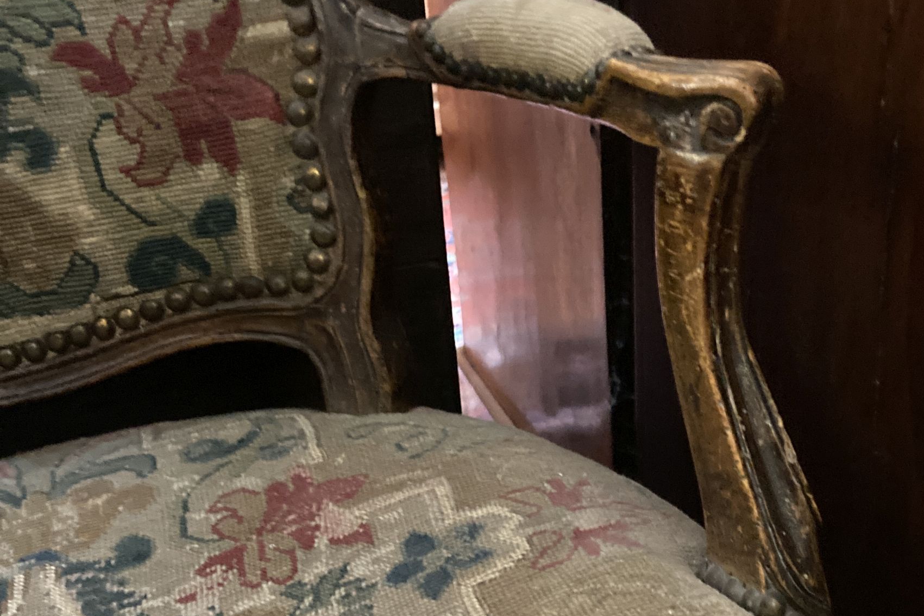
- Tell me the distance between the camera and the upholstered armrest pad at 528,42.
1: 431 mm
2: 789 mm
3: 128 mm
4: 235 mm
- 2: 789 mm
